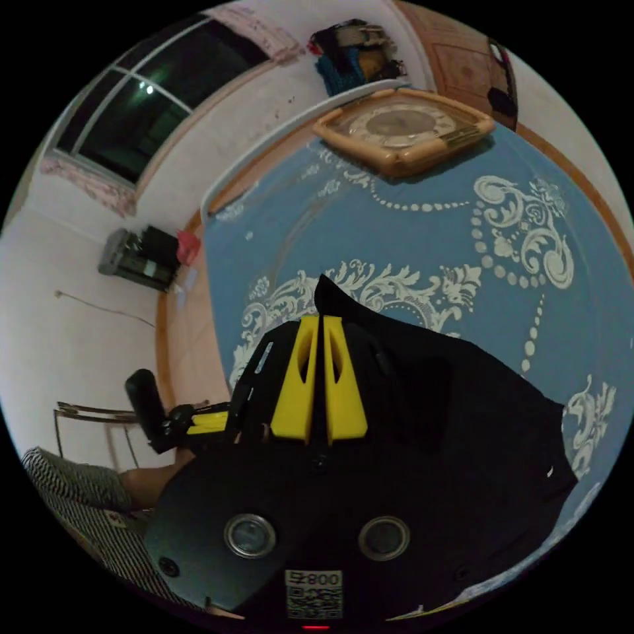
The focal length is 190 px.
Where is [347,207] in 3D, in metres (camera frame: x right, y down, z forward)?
(0.058, -0.236, 0.338)

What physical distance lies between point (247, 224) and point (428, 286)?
0.50m

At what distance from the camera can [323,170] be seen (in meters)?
0.40

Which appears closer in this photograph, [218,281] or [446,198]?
[446,198]

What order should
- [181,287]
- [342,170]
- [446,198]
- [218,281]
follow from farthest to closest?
[181,287] → [218,281] → [342,170] → [446,198]

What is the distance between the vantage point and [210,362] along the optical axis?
1.44 m

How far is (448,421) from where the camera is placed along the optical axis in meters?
0.19

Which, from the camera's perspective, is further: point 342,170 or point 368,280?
point 342,170

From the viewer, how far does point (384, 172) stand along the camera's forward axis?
29.0cm

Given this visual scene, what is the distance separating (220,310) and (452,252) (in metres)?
0.53

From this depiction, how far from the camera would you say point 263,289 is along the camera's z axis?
1.290 ft

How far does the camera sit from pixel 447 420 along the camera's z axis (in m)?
0.19

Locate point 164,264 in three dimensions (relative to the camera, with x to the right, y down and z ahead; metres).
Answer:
(-2.364, -0.890, 2.183)

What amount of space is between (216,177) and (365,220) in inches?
107.79

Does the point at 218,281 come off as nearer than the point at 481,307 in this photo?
No

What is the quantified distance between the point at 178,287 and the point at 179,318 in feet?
1.85

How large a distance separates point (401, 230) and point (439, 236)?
0.217 feet

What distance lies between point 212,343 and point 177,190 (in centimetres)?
223.4

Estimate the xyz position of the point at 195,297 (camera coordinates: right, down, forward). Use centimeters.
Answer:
(-140.1, -28.5, 181.8)

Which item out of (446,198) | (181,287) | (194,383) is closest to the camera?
(446,198)

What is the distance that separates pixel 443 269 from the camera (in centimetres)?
23.8

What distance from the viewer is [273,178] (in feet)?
1.60

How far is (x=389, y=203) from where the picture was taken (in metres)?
0.30
